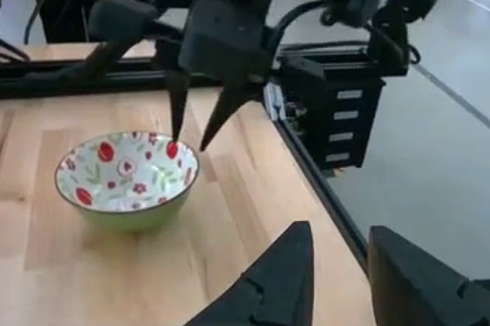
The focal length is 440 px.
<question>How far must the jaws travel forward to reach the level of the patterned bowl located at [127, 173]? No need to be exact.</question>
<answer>Approx. 31 centimetres.</answer>
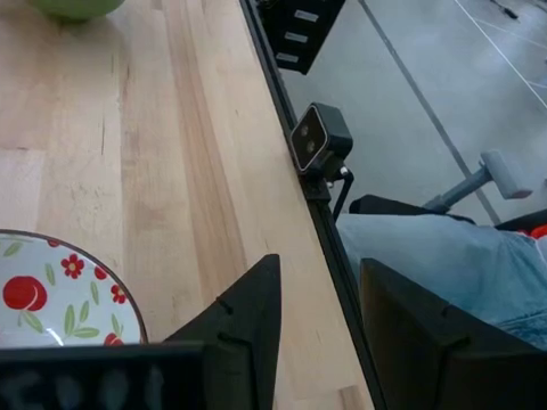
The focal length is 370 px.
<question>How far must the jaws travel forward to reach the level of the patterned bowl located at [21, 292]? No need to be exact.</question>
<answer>Approx. 5 centimetres.</answer>
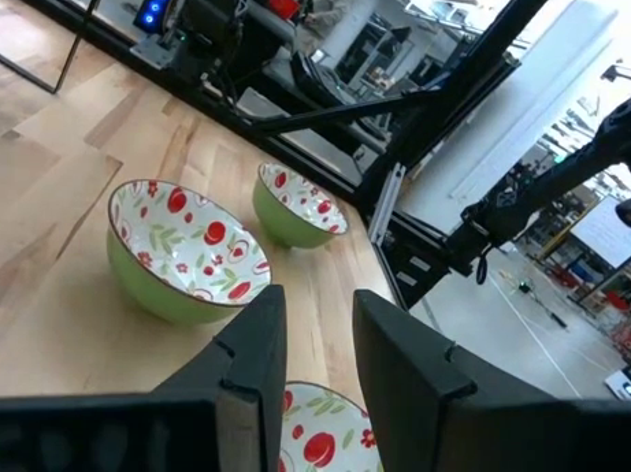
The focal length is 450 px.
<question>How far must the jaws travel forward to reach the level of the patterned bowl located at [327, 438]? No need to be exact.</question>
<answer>Approx. 10 centimetres.</answer>
